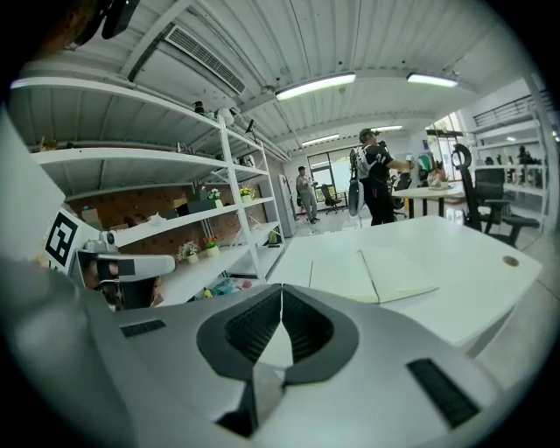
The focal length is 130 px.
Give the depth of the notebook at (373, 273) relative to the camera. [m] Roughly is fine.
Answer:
0.3 meters
